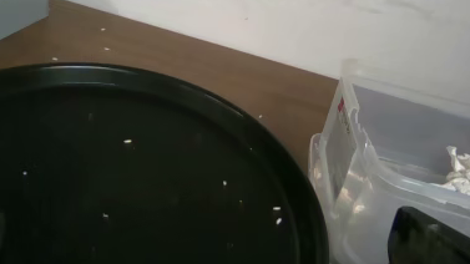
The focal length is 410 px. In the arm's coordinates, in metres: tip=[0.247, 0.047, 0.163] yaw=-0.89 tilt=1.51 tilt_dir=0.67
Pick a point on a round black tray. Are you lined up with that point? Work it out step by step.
Round black tray: pixel (150, 189)
Going straight down, the gripper lands: below the image
Gap right in the image ≈ -0.006 m
Gap up in the image ≈ 0.185 m
Image right, in the arm's axes = (cos(yaw), sin(yaw)) = (cos(-0.89), sin(-0.89)) = (0.629, -0.777)
Image up, in the arm's axes = (-sin(yaw), cos(yaw)) = (0.777, 0.629)
Move = gap right × image right + gap up × image up = -0.006 × (0.629, -0.777) + 0.185 × (0.777, 0.629) = (0.140, 0.121) m
Goal = tip + move = (0.247, 0.047) + (0.140, 0.121) = (0.387, 0.168) m
Length of the move = √(0.140² + 0.121²) = 0.185 m
Lined up (within 0.02 m)? 0.185 ≥ 0.02, so no
